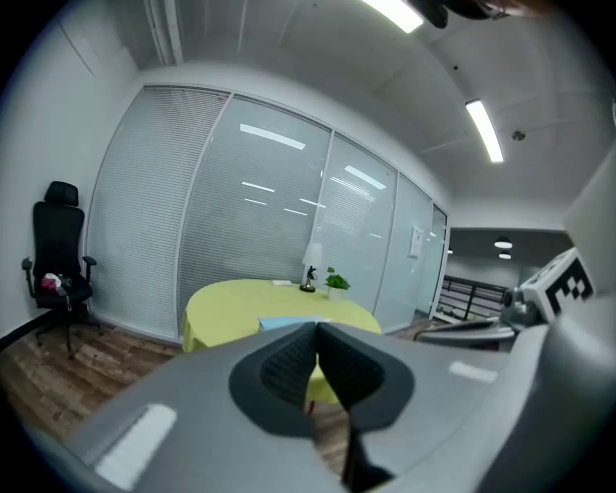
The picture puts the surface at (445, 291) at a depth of 8.6 feet.
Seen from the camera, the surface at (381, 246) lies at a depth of 5.7 feet.
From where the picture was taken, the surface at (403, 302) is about 6.8 feet away.
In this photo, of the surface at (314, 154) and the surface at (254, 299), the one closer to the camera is the surface at (254, 299).
